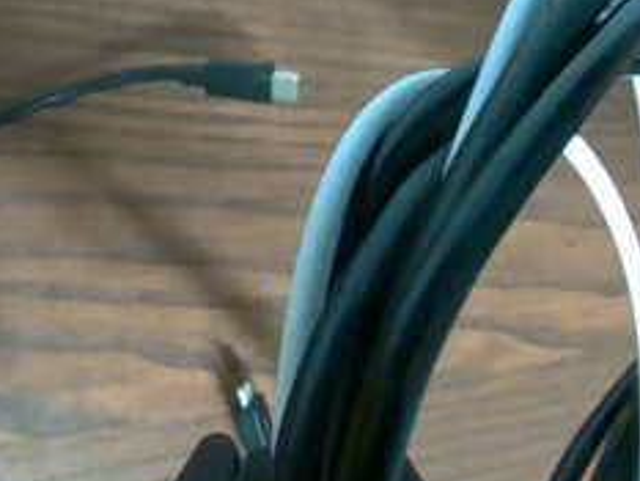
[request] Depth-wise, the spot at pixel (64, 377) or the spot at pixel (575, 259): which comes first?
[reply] the spot at pixel (64, 377)
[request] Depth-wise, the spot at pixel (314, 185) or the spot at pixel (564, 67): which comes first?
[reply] the spot at pixel (564, 67)
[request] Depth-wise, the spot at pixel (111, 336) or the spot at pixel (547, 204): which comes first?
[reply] the spot at pixel (111, 336)
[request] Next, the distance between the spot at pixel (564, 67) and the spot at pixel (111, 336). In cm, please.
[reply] approximately 19 cm
